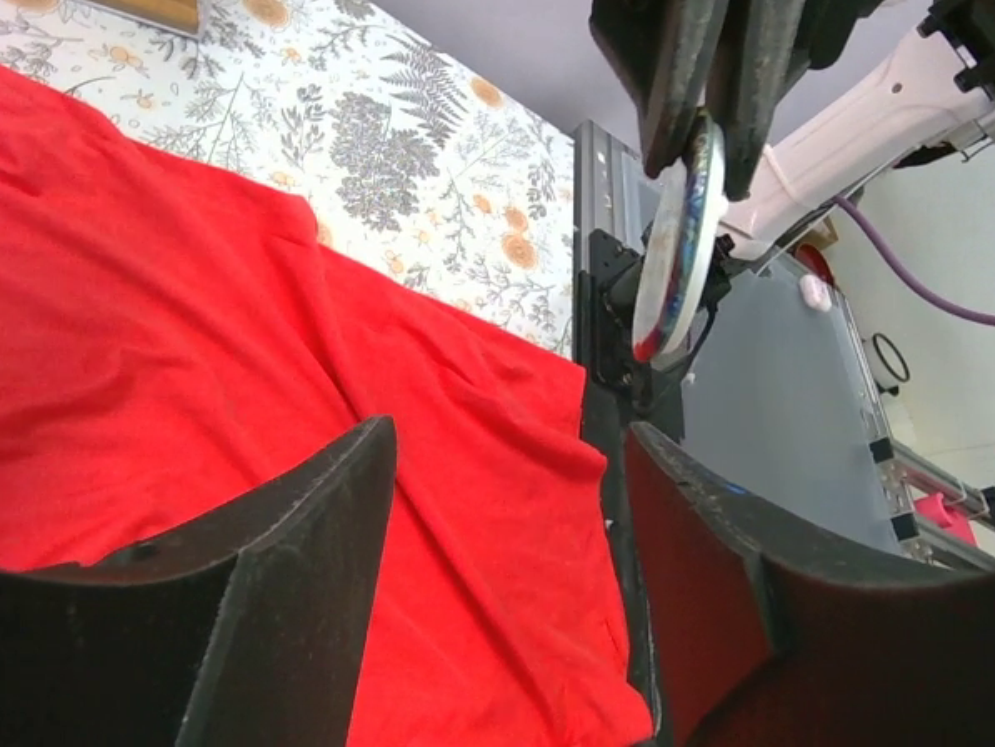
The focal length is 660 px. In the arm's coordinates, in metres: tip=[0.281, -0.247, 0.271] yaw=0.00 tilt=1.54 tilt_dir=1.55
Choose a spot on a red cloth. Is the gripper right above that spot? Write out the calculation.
Red cloth: at (180, 330)
Spot straight below the gripper: (219, 644)
Error right in the picture ≈ -0.066 m
Error up in the picture ≈ 0.160 m
Picture right, in the arm's axes = (cos(yaw), sin(yaw)) = (cos(0.00), sin(0.00)) = (1.000, 0.000)
Picture up, in the arm's axes = (-sin(yaw), cos(yaw)) = (0.000, 1.000)
Move = error right × picture right + error up × picture up = -0.066 × (1.000, 0.000) + 0.160 × (0.000, 1.000) = (-0.066, 0.160) m
New position = tip + move = (0.281, -0.247) + (-0.066, 0.160) = (0.215, -0.087) m
Length of the move = √((-0.066)² + 0.160²) = 0.173 m
Lined up (within 0.02 m)? 0.173 ≥ 0.02, so no
